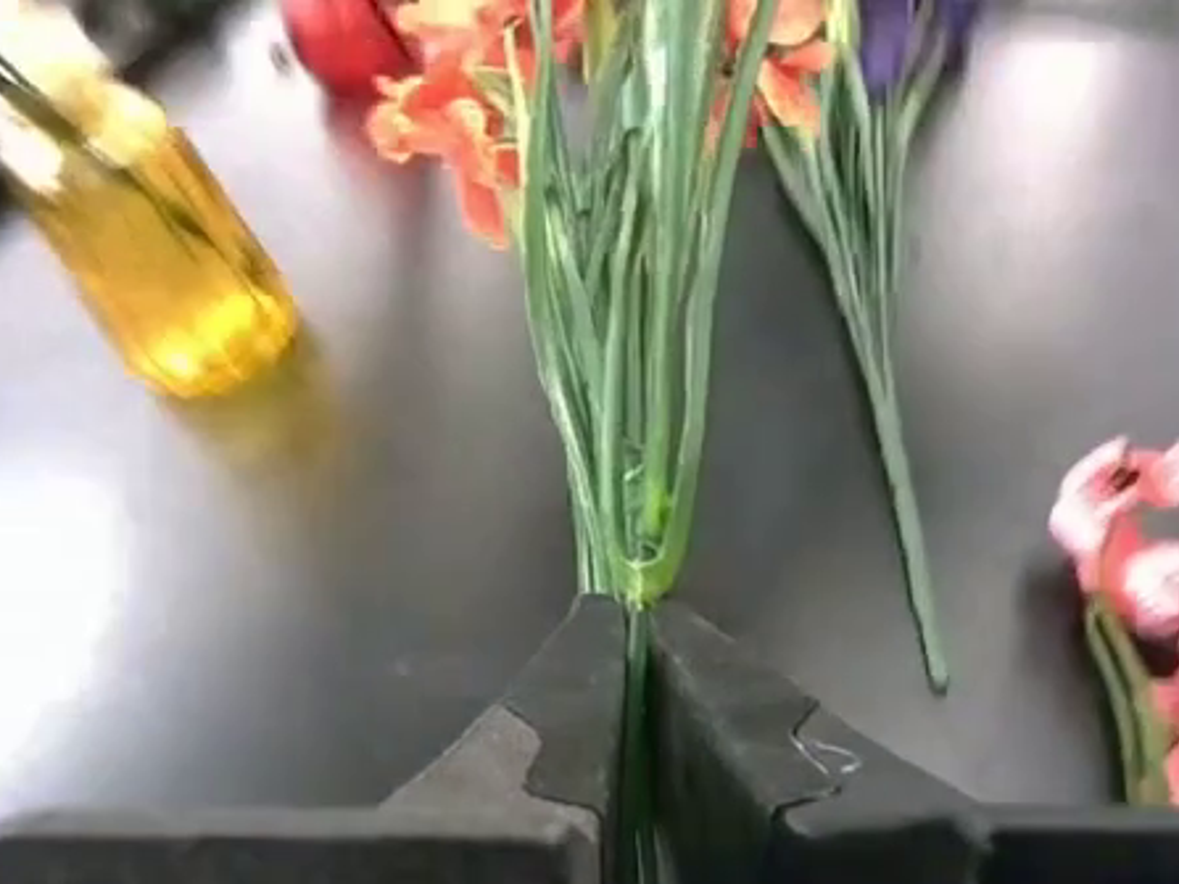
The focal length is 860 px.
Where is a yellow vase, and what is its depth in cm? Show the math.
Position in the image: (120, 196)
Edges: (70, 271), (209, 175)
Size in the image = √((209 − 70)² + (271 − 175)²) = 169 px
True size ≈ 5.6 cm
Depth = focal length × true size / size in the image = 860 × 5.6 / 169 = 28.5 cm
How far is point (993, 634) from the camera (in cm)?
21.1
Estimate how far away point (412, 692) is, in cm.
23.1
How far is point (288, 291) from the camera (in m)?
0.336
